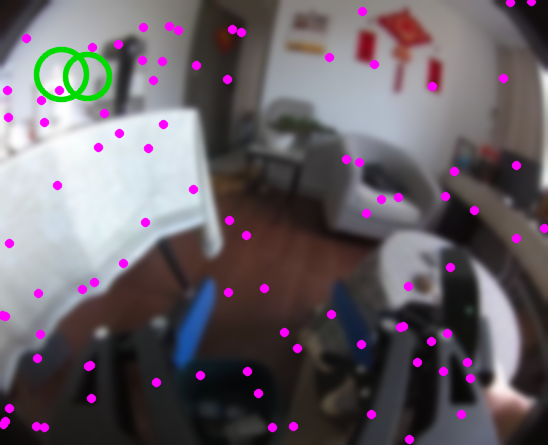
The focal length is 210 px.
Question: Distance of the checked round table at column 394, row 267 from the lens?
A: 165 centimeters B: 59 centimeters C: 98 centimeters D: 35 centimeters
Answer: D: 35 centimeters

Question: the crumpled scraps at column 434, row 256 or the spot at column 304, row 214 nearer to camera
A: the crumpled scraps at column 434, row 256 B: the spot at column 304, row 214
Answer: A: the crumpled scraps at column 434, row 256

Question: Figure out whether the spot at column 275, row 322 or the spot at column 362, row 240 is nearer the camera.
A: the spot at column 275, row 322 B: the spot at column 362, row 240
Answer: A: the spot at column 275, row 322

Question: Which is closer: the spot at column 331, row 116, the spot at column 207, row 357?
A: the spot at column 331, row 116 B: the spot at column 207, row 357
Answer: B: the spot at column 207, row 357

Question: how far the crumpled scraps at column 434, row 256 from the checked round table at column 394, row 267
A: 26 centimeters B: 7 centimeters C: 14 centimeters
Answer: C: 14 centimeters

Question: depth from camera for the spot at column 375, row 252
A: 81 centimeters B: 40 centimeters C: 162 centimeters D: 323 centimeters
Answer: B: 40 centimeters

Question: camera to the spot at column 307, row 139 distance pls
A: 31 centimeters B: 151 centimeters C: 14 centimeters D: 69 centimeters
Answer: B: 151 centimeters

